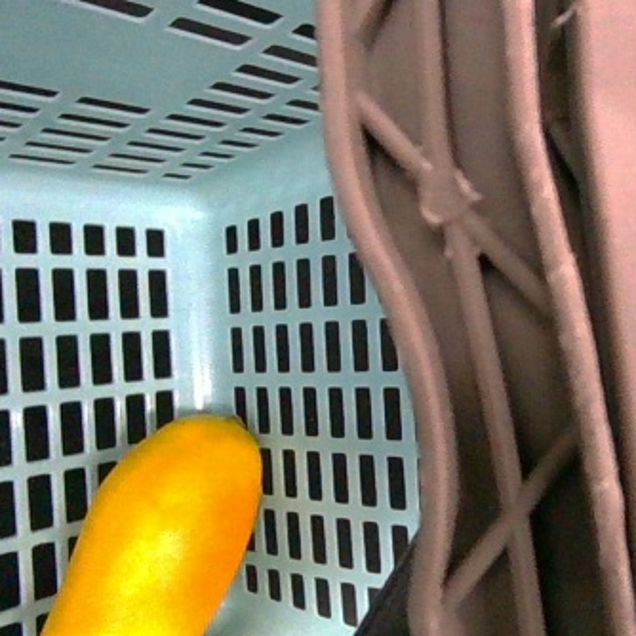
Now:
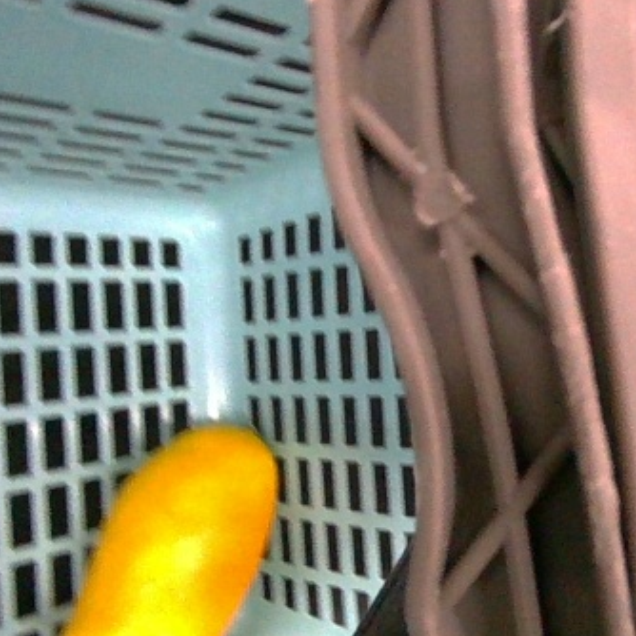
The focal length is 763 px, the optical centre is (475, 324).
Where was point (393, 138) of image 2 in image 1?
moved
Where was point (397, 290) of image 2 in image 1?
moved
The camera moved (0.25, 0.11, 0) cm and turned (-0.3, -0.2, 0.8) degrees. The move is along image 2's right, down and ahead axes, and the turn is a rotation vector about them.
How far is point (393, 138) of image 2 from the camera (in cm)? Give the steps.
Match in image 1: it moved, so can't triangulate
Estimated depth ≈ 7.0 cm
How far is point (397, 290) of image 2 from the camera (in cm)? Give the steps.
Match in image 1: it moved, so can't triangulate
Estimated depth ≈ 6.8 cm
